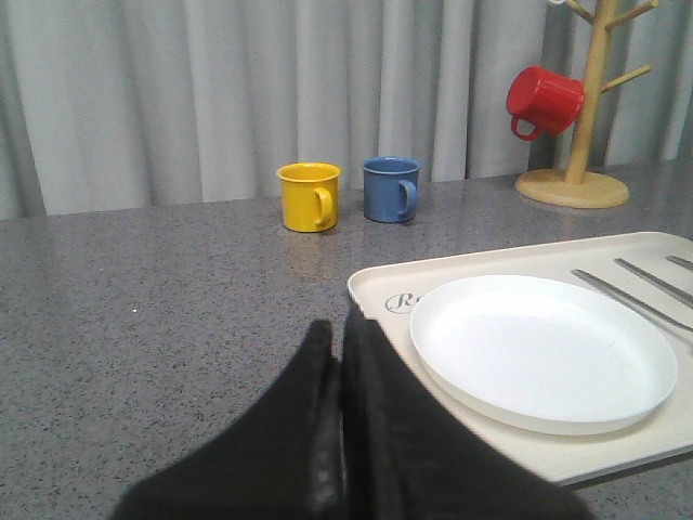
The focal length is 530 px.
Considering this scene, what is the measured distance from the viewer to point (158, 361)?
0.406m

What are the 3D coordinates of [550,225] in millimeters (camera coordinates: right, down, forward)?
(252, -12, 662)

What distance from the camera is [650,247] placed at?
1.926ft

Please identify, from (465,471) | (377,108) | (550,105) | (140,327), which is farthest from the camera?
(377,108)

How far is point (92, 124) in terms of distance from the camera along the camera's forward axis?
67.6 cm

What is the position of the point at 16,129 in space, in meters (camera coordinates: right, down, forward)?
(-0.417, -0.134, 0.675)

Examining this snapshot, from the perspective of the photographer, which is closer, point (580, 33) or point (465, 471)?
point (465, 471)

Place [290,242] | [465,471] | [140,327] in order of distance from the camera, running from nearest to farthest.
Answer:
[465,471], [140,327], [290,242]

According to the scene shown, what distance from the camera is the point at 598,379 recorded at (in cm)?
37.4

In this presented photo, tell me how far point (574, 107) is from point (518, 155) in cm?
18.0

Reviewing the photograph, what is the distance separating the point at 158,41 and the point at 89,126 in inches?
5.44

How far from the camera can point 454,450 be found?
0.225 ft

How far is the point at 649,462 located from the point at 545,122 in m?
0.488

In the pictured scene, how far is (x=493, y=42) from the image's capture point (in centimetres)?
79.0

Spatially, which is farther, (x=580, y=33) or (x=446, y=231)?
(x=580, y=33)

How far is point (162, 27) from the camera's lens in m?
0.672

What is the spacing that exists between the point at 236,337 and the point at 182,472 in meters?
0.385

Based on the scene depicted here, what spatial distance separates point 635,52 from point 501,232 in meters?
0.429

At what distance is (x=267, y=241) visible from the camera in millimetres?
623

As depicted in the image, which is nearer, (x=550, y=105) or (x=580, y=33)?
(x=550, y=105)

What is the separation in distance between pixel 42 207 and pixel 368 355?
2.446ft

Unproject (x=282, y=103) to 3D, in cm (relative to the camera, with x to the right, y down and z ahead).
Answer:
(-9.2, -18.6, 74.5)

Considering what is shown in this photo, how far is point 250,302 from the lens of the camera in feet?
1.601
